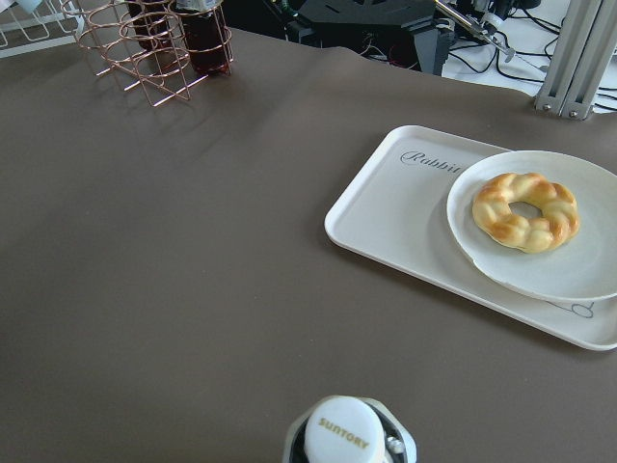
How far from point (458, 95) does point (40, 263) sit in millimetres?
592

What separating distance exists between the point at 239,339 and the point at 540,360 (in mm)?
272

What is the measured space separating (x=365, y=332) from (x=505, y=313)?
0.424 feet

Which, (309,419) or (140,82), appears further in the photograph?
(140,82)

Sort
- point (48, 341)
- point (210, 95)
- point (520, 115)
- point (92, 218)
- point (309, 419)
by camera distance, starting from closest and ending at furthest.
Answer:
point (309, 419), point (48, 341), point (92, 218), point (520, 115), point (210, 95)

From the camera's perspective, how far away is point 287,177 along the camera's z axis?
1.874 ft

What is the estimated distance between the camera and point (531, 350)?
0.394 m

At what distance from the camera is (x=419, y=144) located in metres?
0.583

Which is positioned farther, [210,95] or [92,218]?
[210,95]

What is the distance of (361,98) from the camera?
2.178 ft

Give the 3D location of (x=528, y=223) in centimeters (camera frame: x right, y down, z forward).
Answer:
(22.0, -0.7, 44.7)

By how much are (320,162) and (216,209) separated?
148 mm

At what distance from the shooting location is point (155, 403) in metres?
0.399

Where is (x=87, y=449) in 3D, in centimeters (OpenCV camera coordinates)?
(-19.0, 18.7, 37.9)

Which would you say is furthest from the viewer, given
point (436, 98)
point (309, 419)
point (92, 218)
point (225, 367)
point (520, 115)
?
point (436, 98)

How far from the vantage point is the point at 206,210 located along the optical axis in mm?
548

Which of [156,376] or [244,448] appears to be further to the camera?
[156,376]

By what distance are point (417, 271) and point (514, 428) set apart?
16.3 centimetres

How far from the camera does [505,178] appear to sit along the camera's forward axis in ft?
1.600

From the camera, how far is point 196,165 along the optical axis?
0.606m

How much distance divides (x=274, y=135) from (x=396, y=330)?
1.105ft

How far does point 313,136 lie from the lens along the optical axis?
0.619 m

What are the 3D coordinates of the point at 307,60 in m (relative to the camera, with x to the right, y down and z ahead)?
(-0.004, -0.286, 0.751)
